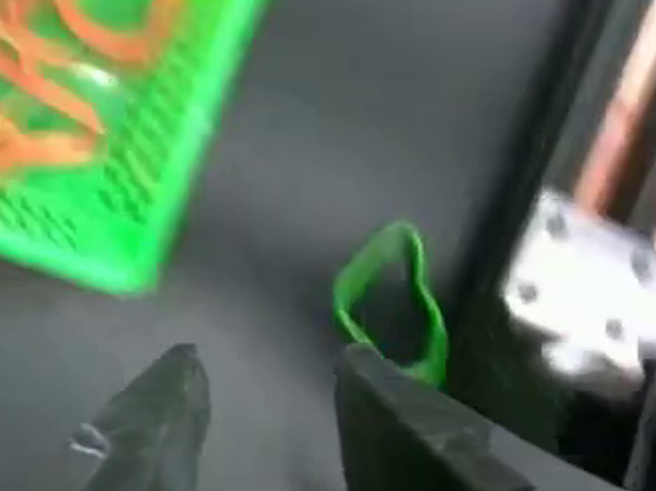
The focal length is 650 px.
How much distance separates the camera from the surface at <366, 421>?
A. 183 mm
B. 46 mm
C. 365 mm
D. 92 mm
D
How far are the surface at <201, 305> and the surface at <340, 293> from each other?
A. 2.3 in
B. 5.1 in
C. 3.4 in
A
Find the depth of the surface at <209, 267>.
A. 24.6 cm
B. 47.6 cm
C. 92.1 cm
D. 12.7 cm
A
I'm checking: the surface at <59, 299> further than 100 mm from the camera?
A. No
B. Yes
B
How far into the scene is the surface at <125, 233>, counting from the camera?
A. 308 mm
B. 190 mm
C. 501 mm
B
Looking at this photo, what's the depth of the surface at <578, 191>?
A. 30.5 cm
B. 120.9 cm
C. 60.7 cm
A
